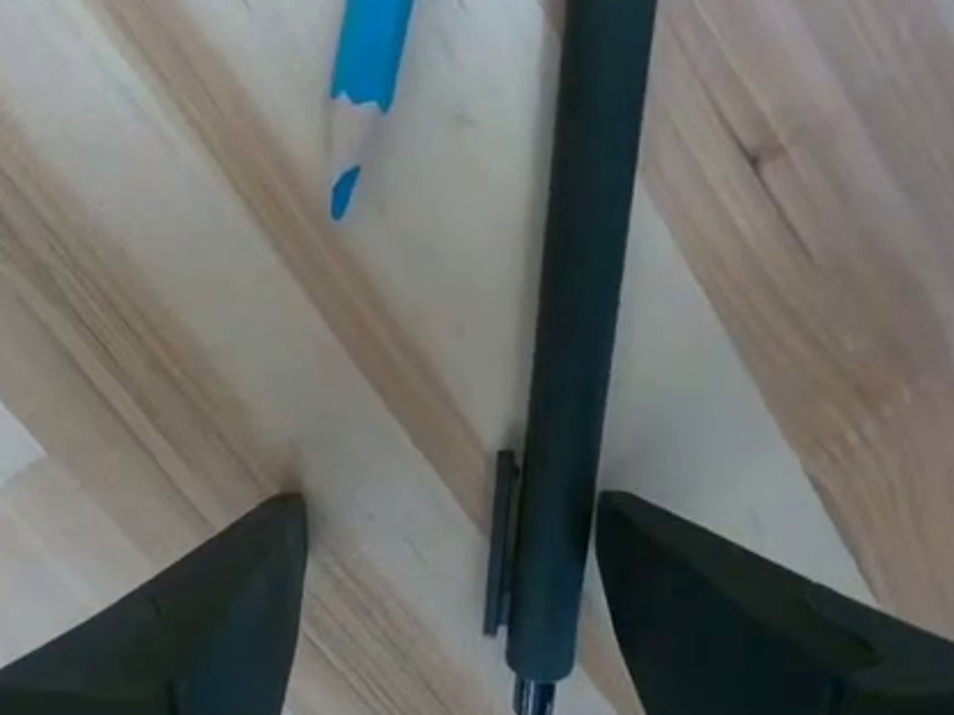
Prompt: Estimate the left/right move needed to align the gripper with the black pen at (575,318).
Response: 1.3 cm right

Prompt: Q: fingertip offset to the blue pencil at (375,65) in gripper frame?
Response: 1.1 cm left; 6.1 cm up; 0.5 cm back

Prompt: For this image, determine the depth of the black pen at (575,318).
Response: 9.1 cm

